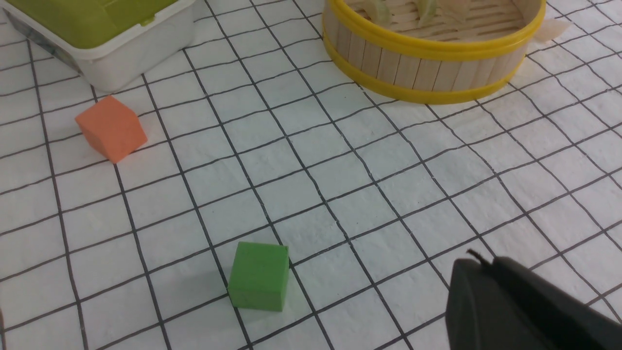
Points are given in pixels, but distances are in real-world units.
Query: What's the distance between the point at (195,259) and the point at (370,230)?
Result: 14.0 cm.
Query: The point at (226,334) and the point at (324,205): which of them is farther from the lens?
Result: The point at (324,205).
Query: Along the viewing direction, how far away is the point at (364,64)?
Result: 43.9 cm.
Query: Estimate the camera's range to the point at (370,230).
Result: 35.8 cm.
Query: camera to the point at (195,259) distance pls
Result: 33.4 cm.
